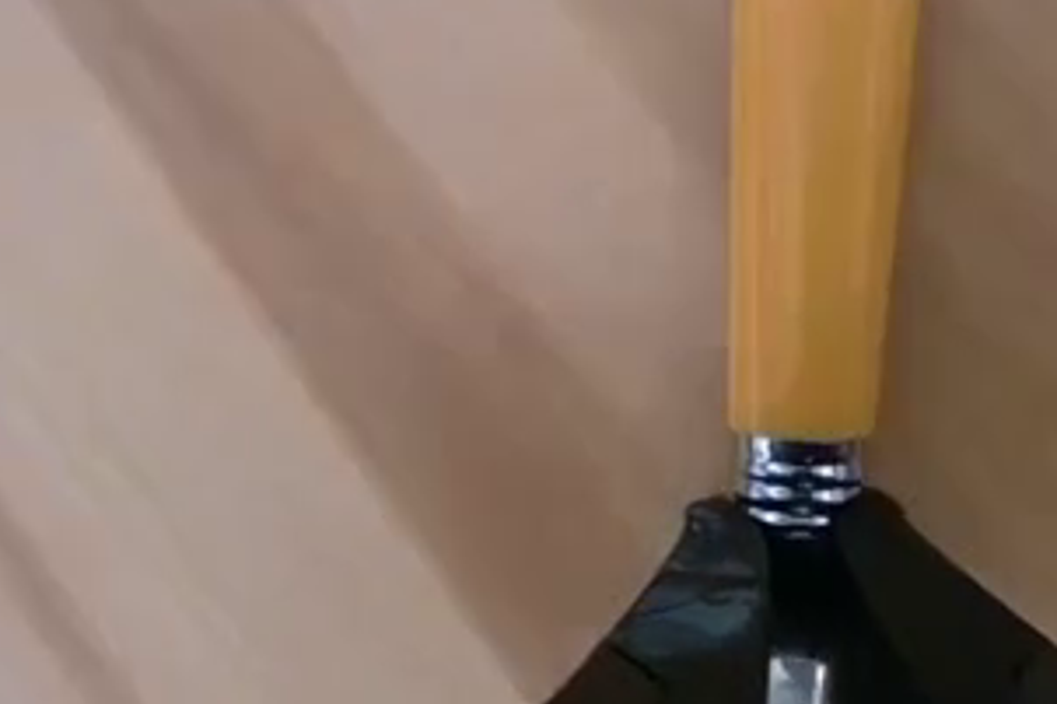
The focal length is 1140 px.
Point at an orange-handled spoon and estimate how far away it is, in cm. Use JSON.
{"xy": [838, 82], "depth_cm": 10.1}
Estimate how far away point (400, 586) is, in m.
0.125
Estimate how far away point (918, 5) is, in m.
0.104
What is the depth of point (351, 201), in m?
0.120
